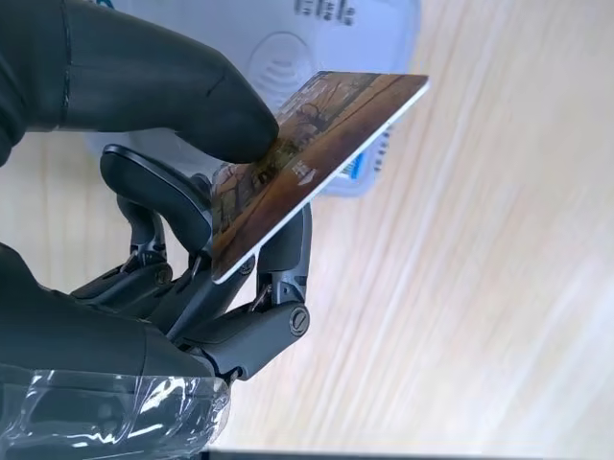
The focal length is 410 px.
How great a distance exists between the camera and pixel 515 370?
0.274 metres

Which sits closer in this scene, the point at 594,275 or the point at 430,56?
the point at 430,56

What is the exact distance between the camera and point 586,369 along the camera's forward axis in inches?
11.28

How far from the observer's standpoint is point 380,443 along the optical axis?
27.5cm

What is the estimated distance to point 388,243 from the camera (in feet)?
0.719

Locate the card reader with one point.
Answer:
(348,43)

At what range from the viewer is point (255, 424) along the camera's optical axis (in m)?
0.248

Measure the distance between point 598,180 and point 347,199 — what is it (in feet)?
0.455

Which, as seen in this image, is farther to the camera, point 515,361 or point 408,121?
point 515,361

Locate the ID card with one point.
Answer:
(312,158)

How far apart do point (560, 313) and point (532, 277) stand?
0.037 meters

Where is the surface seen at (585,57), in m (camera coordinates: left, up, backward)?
(-0.130, 0.081, -0.205)

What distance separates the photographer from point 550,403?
0.293 m

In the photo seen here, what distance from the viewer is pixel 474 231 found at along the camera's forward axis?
0.228 metres

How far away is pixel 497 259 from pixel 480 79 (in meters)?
0.098

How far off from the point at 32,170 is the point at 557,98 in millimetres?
249

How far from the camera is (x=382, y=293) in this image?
0.756 feet

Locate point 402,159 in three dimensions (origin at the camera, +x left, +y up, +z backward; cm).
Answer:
(-4.5, 3.4, -20.3)
